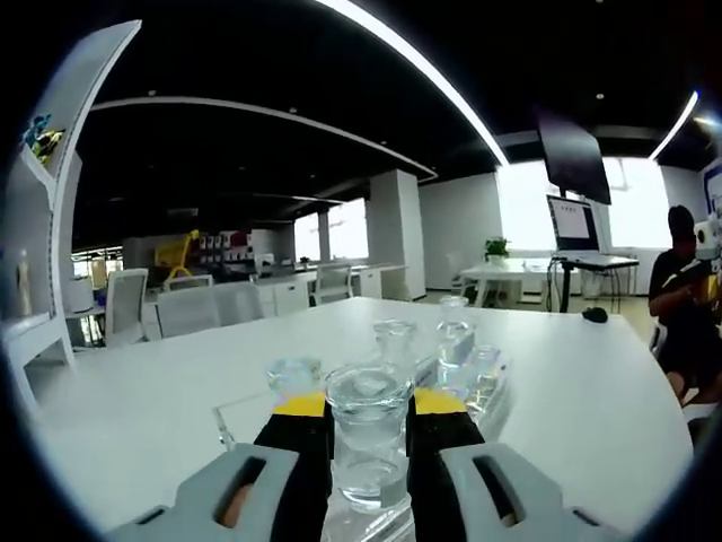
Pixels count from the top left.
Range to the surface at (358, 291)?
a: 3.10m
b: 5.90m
a
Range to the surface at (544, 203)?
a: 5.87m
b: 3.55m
b
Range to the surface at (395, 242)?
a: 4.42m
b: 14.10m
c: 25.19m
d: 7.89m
a
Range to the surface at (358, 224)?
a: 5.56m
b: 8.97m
a
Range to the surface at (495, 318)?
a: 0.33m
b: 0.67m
b
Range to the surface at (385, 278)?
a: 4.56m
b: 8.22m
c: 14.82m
a
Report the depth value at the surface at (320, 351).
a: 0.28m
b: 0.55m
b
